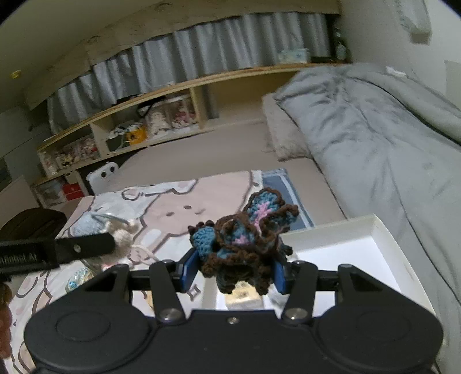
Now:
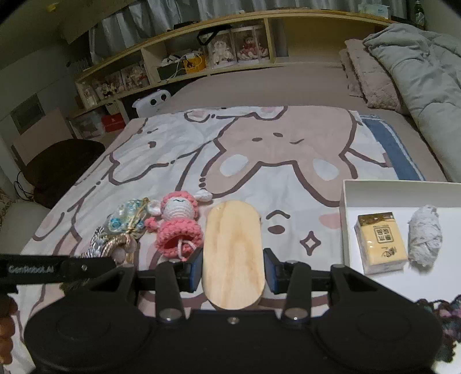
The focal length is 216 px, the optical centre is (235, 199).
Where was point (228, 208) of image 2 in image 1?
hidden
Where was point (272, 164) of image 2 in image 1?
[177, 234]
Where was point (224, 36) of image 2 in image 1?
[159, 107]
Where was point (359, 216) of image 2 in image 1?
hidden
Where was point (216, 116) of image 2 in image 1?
[144, 194]
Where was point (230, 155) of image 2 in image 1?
[149, 230]
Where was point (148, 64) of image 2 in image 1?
[97, 137]
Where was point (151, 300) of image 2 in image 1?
hidden
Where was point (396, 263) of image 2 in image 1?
[250, 302]
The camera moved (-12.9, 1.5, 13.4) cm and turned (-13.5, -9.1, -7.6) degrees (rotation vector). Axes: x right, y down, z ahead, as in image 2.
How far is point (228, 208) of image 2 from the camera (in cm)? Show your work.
In image 1: hidden, so can't triangulate
Depth ≈ 15.8 cm
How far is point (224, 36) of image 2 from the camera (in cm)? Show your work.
In image 1: (159, 107)
Lens distortion: too large to triangulate
Depth ≈ 90.8 cm
